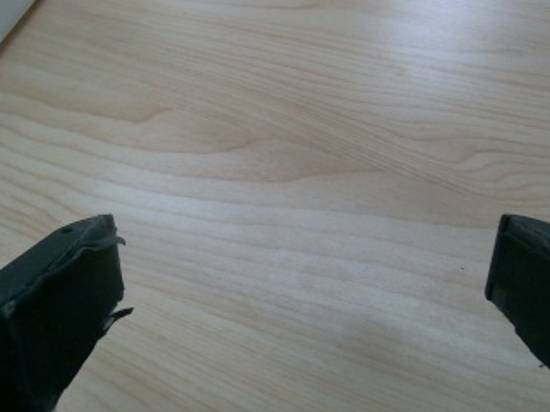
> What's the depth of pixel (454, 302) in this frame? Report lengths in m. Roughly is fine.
0.14 m
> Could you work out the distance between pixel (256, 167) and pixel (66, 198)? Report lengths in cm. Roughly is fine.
9 cm
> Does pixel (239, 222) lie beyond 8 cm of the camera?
yes
